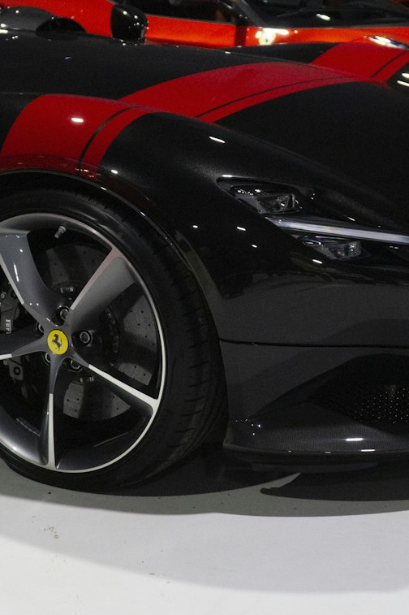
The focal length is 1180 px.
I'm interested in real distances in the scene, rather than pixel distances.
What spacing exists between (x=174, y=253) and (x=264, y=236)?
15 cm

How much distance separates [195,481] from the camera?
85.6 inches

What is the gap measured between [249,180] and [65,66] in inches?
25.0

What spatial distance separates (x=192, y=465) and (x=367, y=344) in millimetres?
477

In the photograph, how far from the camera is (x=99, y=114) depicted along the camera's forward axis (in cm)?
205

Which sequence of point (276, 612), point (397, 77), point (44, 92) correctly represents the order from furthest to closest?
1. point (397, 77)
2. point (44, 92)
3. point (276, 612)

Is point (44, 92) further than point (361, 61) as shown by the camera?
No

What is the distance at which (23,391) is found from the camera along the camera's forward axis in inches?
86.7

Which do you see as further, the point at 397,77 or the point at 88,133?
the point at 397,77

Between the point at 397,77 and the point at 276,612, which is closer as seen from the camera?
the point at 276,612

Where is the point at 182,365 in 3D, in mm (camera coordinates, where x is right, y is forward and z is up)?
(-35, 1931, -95)

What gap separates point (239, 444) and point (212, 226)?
0.36m

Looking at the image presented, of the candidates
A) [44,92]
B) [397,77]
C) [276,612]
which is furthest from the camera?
[397,77]

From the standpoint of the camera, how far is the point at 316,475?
219cm

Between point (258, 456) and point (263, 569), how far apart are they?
0.60 ft

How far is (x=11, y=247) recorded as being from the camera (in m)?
2.05

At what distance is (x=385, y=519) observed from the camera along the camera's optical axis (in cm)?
204

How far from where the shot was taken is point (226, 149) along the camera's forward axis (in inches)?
78.8

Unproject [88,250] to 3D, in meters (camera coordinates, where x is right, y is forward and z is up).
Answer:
(-0.21, 2.09, 0.10)

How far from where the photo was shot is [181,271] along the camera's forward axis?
192 centimetres

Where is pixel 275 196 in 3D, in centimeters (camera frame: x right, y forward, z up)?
(12, 196, 19)

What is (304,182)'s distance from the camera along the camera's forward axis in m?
1.98

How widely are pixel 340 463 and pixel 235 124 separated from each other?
648 millimetres
